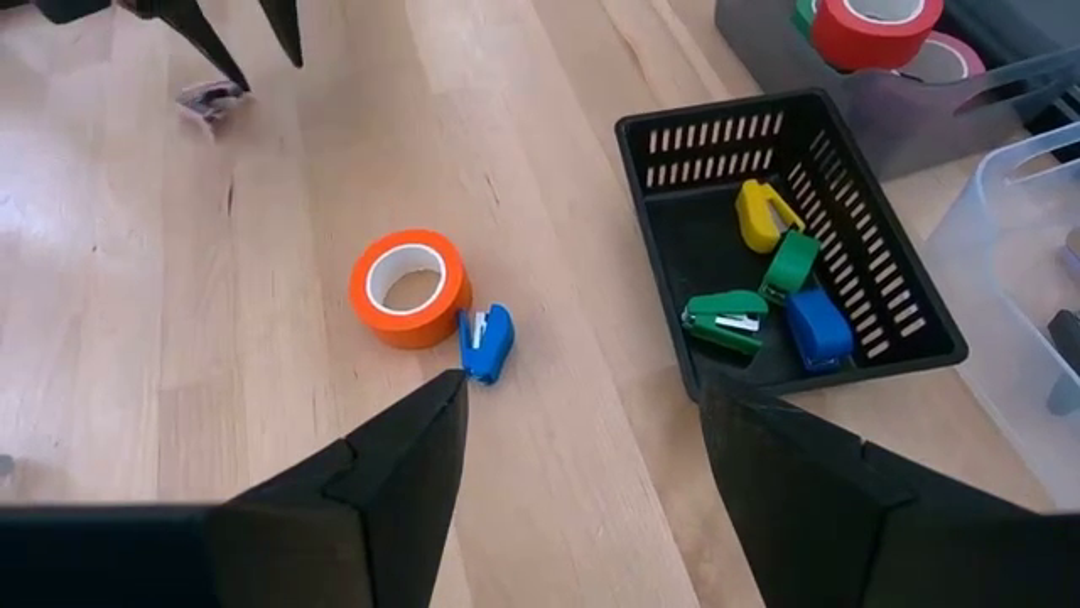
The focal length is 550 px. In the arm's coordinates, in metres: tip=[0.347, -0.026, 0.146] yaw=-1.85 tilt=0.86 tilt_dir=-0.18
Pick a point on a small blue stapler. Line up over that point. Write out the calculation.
Small blue stapler: at (485, 345)
Going straight down, the gripper lands at: (599, 508)
Error right in the image ≈ -0.054 m
Error up in the image ≈ 0.074 m
Image right, in the arm's axes = (cos(yaw), sin(yaw)) = (cos(-1.85), sin(-1.85)) = (-0.276, -0.961)
Image up, in the arm's axes = (-sin(yaw), cos(yaw)) = (0.961, -0.276)
Move = error right × image right + error up × image up = -0.054 × (-0.276, -0.961) + 0.074 × (0.961, -0.276) = (0.086, 0.031) m
Goal = tip + move = (0.347, -0.026) + (0.086, 0.031) = (0.433, 0.005) m
Distance to move = √(0.086² + 0.031²) = 0.091 m
Lined up before moving (within 0.02 m)? 0.091 ≥ 0.02, so no
